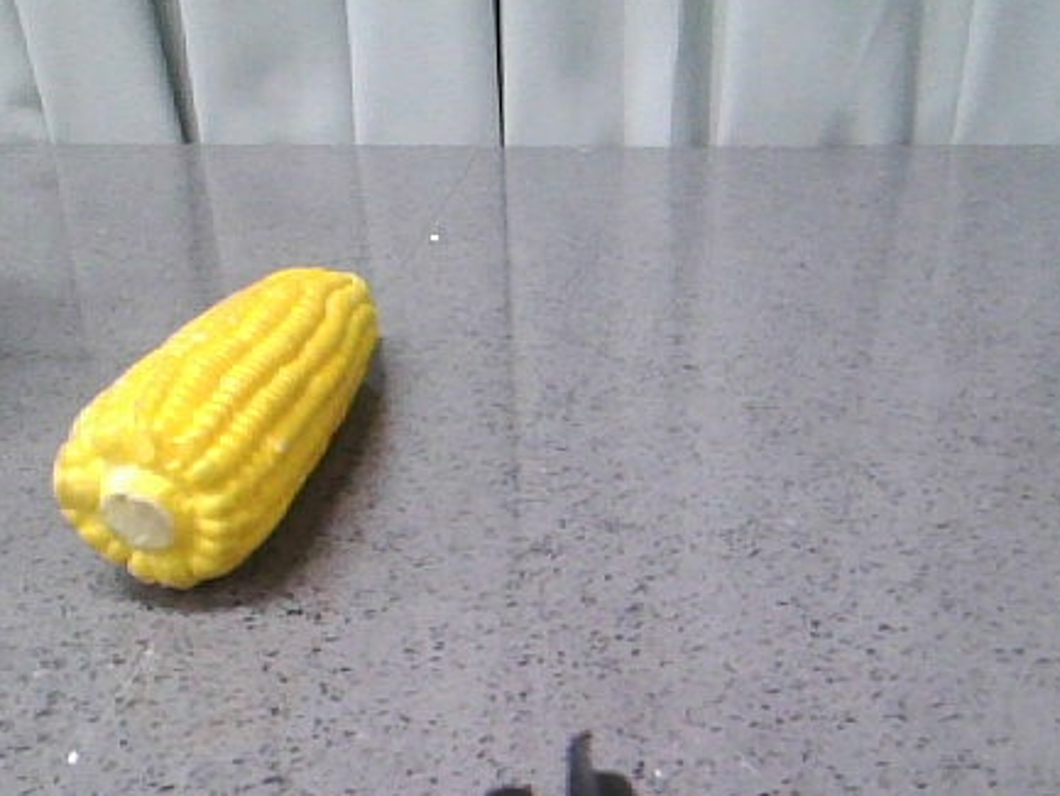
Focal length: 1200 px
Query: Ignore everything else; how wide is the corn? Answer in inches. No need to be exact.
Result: 2 inches.
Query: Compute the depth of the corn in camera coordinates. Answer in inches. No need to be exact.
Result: 11 inches.
